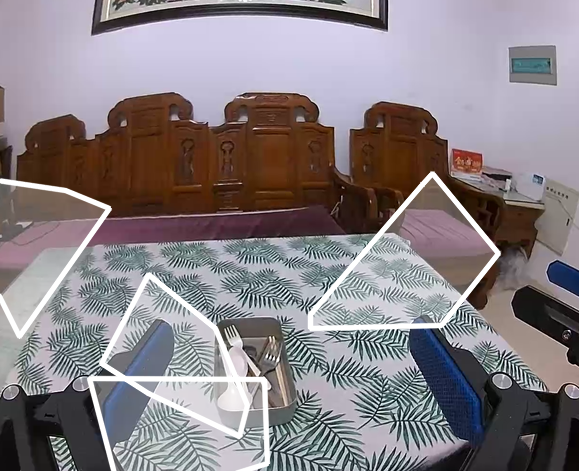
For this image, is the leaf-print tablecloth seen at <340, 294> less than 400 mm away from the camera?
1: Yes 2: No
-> 2
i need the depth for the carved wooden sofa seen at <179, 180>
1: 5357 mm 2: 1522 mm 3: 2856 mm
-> 2
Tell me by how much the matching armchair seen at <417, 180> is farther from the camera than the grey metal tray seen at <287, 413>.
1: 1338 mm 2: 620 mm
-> 1
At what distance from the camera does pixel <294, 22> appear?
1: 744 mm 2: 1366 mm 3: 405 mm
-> 2
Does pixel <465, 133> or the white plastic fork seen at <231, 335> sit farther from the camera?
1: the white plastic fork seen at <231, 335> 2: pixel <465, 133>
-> 2
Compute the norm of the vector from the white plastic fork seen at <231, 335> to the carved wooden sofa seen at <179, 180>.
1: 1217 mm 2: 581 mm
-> 1
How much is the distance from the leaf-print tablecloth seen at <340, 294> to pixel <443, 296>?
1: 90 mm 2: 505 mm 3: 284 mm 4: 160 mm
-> 3
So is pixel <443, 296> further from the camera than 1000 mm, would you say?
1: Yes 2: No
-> 2
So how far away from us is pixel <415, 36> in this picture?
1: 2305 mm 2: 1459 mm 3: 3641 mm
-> 2
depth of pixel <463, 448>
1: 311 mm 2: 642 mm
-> 1
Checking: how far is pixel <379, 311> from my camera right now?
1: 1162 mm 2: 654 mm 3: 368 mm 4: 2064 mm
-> 2
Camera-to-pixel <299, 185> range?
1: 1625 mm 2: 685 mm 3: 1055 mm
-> 1
